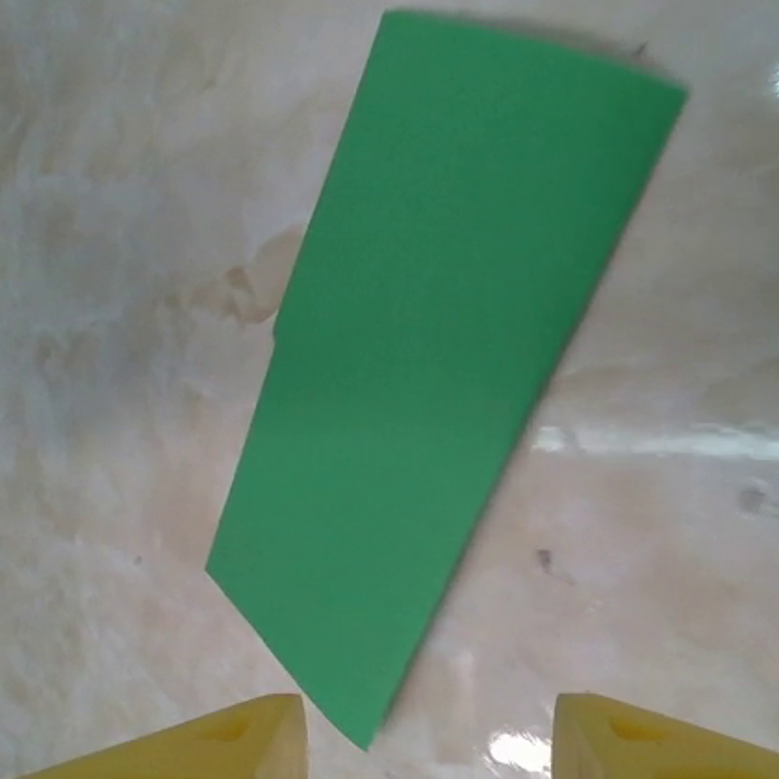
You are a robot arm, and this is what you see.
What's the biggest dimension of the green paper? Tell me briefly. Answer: At its longest, the green paper measures roughly 19.1 cm.
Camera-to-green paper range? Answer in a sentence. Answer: The camera's distance to the green paper comes out to 18.2 cm.
